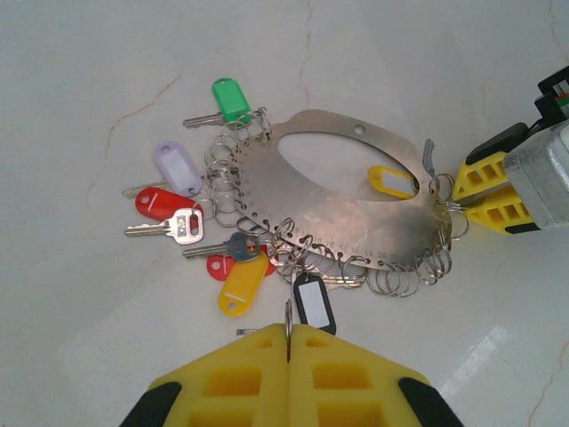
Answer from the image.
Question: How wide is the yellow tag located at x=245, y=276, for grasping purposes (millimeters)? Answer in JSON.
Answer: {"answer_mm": 20}

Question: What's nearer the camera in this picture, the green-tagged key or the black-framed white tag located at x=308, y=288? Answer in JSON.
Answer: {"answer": "black-framed white tag"}

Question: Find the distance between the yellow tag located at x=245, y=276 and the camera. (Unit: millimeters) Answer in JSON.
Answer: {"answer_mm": 232}

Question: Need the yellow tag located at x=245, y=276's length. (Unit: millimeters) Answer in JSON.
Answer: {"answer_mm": 39}

